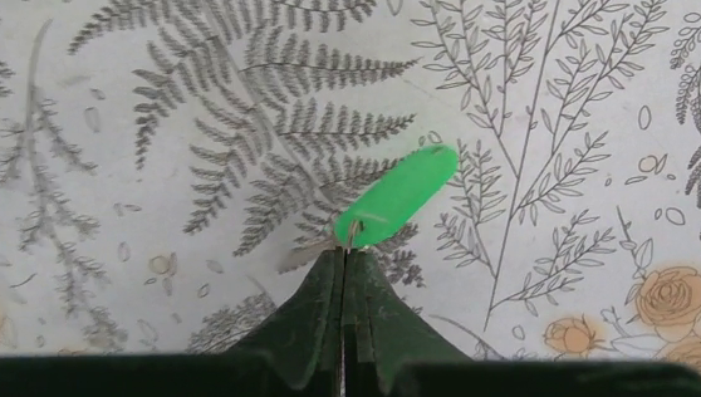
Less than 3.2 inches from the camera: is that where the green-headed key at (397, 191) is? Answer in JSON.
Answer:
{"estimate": false}
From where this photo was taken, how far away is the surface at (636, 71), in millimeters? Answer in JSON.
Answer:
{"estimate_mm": 168}
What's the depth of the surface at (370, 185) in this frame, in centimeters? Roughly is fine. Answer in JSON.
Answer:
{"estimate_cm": 19}
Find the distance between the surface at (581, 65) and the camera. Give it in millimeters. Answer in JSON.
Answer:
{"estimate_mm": 168}
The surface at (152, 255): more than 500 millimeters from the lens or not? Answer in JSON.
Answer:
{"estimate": false}
